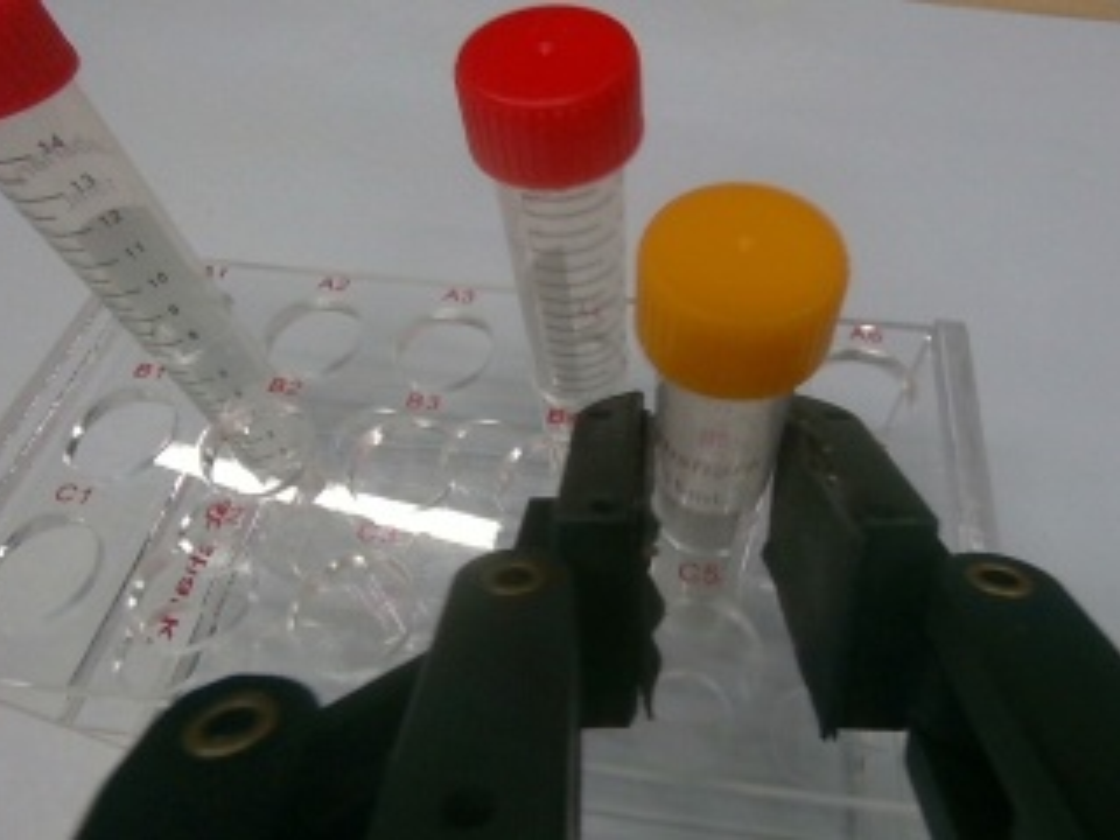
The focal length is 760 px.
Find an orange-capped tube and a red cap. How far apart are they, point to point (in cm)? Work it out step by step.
Orange-capped tube: at (743, 253), depth ~ 7.2 cm
Red cap: at (547, 61), depth ~ 8.1 cm
Offset in the image plane ~ 3.0 cm
Depth offset = 8.1 - 7.2 = 0.9 cm
Straight-line distance = sqrt(offset in the image plane**2 + depth offset**2) = sqrt(3.0**2 + 0.9**2) = 3.1 cm
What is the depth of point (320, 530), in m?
0.12
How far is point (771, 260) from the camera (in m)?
0.07
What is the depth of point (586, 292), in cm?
10.4
